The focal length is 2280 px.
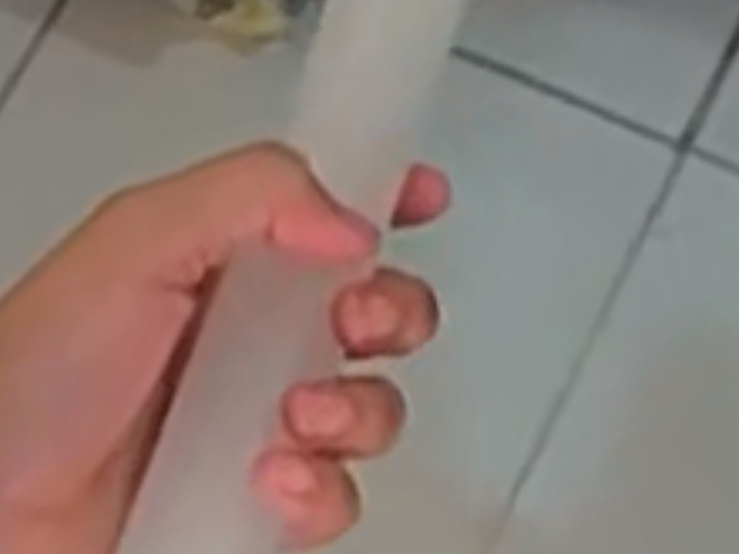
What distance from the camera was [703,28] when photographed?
149.0 centimetres

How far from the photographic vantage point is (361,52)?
46.3 centimetres

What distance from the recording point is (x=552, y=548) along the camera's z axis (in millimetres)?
1368

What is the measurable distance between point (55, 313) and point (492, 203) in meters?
1.047

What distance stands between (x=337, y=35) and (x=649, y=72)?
3.404 feet

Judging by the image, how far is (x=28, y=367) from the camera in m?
0.388

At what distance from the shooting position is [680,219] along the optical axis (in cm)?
144.7

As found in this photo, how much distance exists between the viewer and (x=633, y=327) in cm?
142.0

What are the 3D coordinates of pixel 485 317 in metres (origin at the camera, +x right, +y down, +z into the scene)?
(0.071, 0.025, 1.402)

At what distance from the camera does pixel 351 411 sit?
400 mm

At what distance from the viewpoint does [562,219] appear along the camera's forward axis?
143.7 centimetres

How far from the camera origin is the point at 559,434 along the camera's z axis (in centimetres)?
139.3

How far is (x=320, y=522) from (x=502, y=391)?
39.18 inches

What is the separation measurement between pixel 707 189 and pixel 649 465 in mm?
183

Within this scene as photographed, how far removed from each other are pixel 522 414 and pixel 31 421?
101.6 centimetres

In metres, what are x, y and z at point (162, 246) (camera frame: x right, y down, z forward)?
(-0.035, -0.005, 0.388)

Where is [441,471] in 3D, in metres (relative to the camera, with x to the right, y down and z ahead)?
(0.043, 0.115, 1.353)
